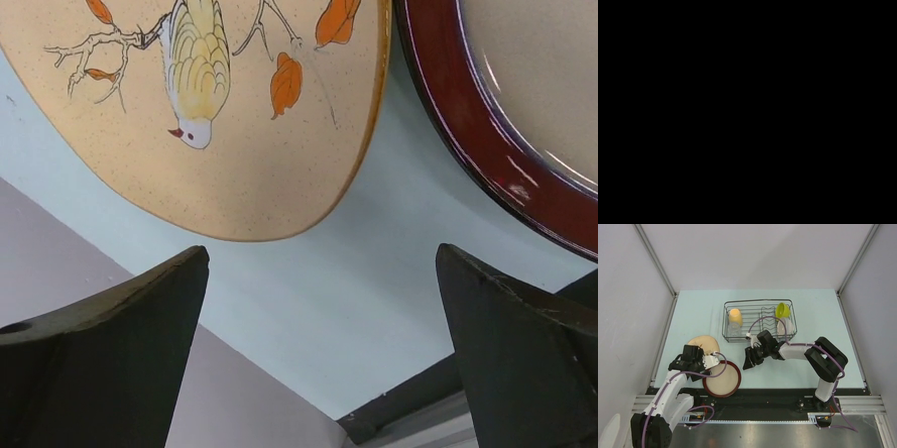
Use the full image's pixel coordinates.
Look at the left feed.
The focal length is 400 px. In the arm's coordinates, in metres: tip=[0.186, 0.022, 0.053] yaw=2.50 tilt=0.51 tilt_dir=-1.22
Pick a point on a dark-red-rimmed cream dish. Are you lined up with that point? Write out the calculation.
Dark-red-rimmed cream dish: pixel (484, 135)
Spot straight below the gripper: (364, 193)
Offset right in the image ≈ 0.046 m
Offset up in the image ≈ 0.045 m
Image right, in the arm's axes = (cos(yaw), sin(yaw)) = (cos(2.50), sin(2.50)) = (-0.801, 0.598)
Image up, in the arm's axes = (-sin(yaw), cos(yaw)) = (-0.598, -0.801)
Move = offset right × image right + offset up × image up = 0.046 × (-0.801, 0.598) + 0.045 × (-0.598, -0.801) = (-0.064, -0.009) m
Target = tip + move = (0.186, 0.022) + (-0.064, -0.009) = (0.122, 0.013) m
Distance to move = √((-0.064)² + (-0.009)²) = 0.065 m
Lined up (within 0.02 m)? 0.065 ≥ 0.02, so no
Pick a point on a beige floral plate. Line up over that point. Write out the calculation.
Beige floral plate: pixel (203, 85)
Spot straight below the gripper: (364, 193)
Offset right in the image ≈ -0.076 m
Offset up in the image ≈ 0.045 m
Image right, in the arm's axes = (cos(yaw), sin(yaw)) = (cos(2.50), sin(2.50)) = (-0.801, 0.598)
Image up, in the arm's axes = (-sin(yaw), cos(yaw)) = (-0.598, -0.801)
Move = offset right × image right + offset up × image up = -0.076 × (-0.801, 0.598) + 0.045 × (-0.598, -0.801) = (0.034, -0.081) m
Target = tip + move = (0.186, 0.022) + (0.034, -0.081) = (0.220, -0.059) m
Distance to move = √(0.034² + (-0.081)²) = 0.088 m
Already lined up (within 0.02 m)? 0.088 ≥ 0.02, so no
